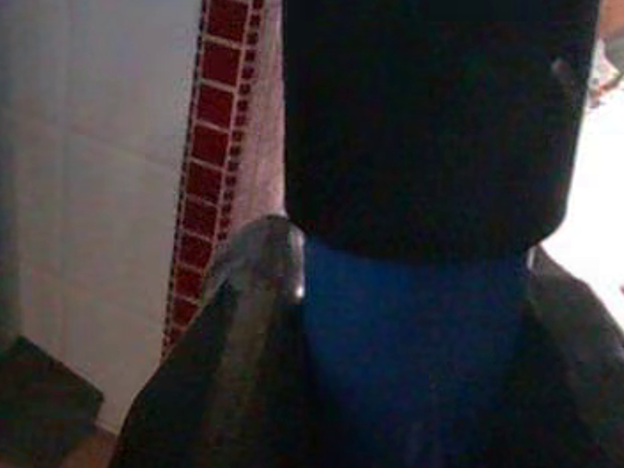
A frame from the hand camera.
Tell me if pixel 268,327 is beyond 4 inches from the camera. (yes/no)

No

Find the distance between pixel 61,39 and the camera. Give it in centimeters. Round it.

Approximately 88 centimeters

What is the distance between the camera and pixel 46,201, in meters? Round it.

Approximately 0.99 meters

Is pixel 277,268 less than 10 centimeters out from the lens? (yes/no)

Yes

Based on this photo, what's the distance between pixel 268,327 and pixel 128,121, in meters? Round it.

Approximately 0.86 meters

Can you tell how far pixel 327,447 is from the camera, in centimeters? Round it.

Approximately 7 centimeters

